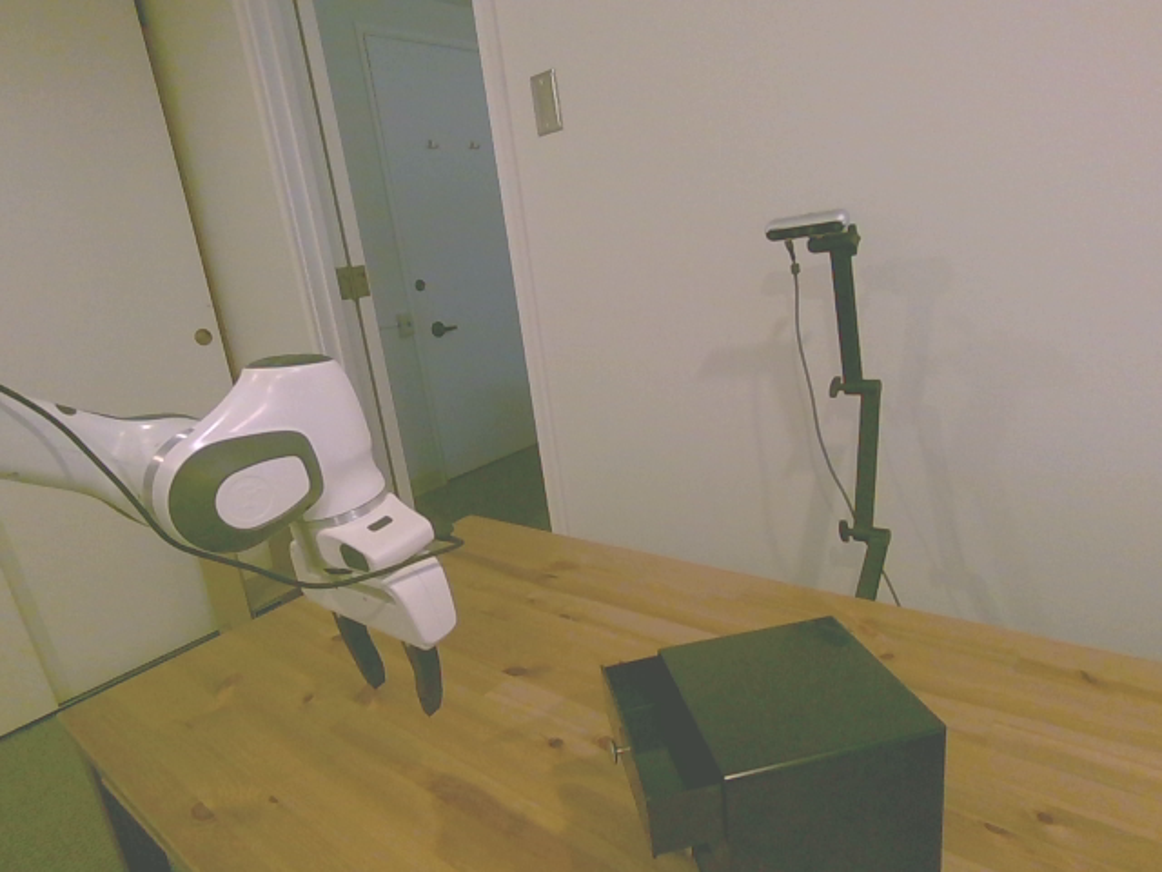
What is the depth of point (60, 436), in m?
0.528
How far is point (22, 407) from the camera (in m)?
0.507
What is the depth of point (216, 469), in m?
0.502
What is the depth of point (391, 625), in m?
0.625
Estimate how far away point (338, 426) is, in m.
0.580
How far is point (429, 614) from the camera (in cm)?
59.5
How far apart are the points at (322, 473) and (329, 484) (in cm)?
2.2
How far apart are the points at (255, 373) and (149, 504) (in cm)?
12.1
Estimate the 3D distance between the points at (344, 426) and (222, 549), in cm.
12.9
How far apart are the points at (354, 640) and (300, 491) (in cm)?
22.5
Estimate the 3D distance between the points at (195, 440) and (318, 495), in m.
0.096
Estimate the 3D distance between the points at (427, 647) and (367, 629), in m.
0.101
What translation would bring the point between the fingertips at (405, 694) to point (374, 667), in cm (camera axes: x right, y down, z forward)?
-3.6, -2.1, 1.8
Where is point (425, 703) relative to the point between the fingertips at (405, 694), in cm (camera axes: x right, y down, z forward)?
2.9, -0.7, -4.3
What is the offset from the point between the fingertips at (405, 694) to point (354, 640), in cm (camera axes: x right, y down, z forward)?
-4.9, -5.4, -0.2
